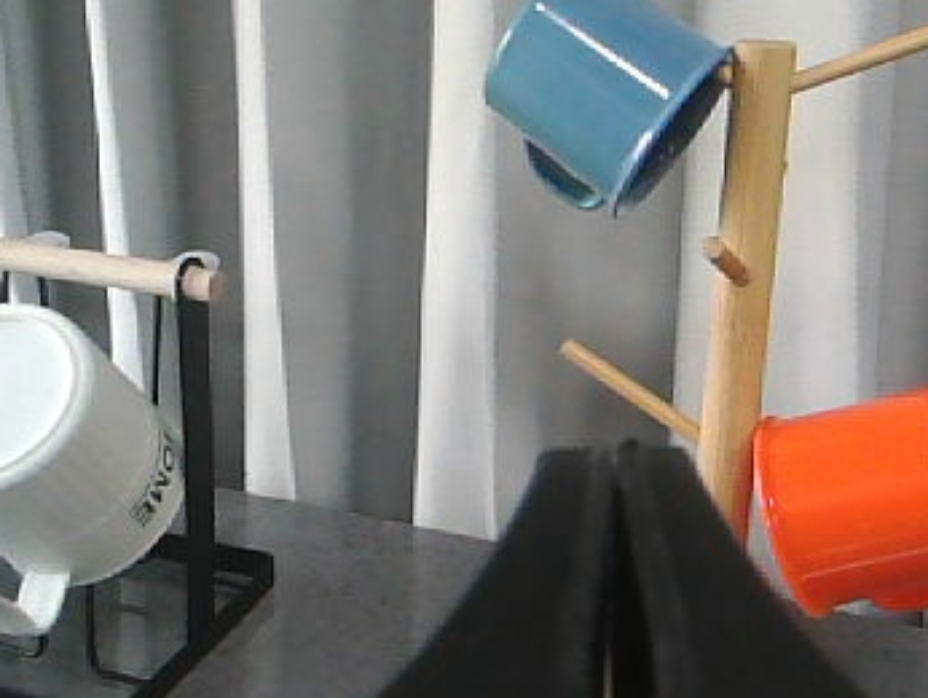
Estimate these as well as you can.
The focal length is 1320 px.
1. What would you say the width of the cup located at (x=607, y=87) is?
Approximately 7.5 cm.
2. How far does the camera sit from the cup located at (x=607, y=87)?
Close to 46.0 cm.
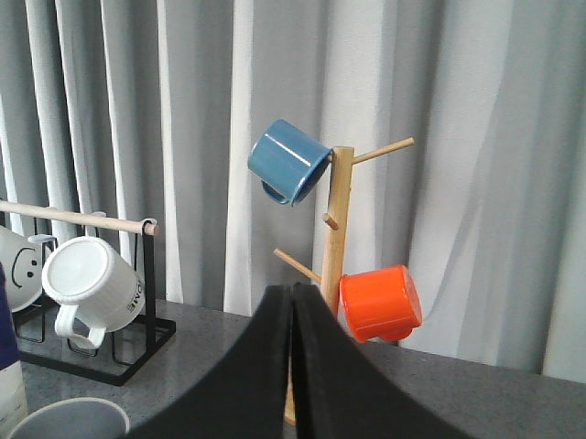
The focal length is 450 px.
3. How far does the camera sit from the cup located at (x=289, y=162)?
Close to 46.0 cm.
